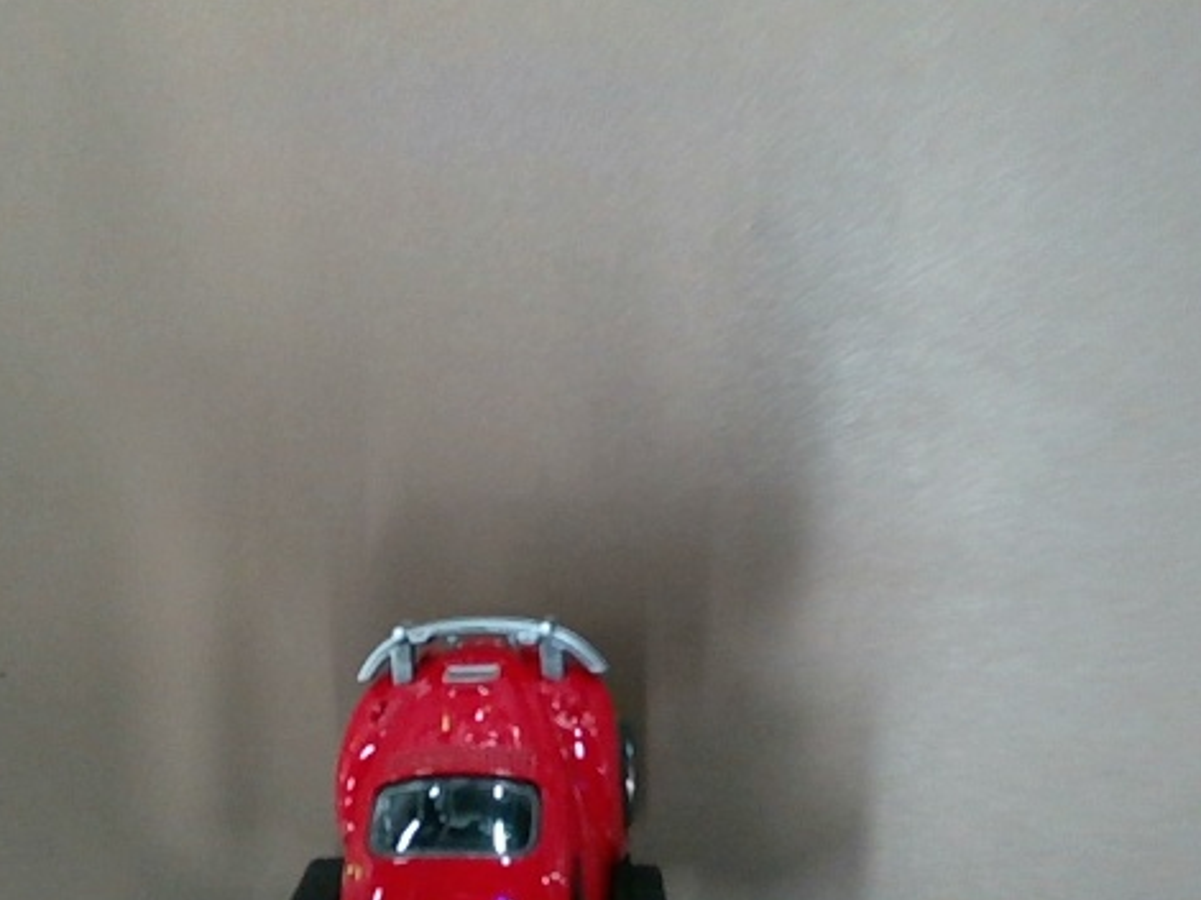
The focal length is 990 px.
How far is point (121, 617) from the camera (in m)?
0.179
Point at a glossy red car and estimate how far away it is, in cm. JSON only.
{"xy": [484, 758], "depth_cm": 13.9}
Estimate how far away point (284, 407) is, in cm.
17.0
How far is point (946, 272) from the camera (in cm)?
15.3
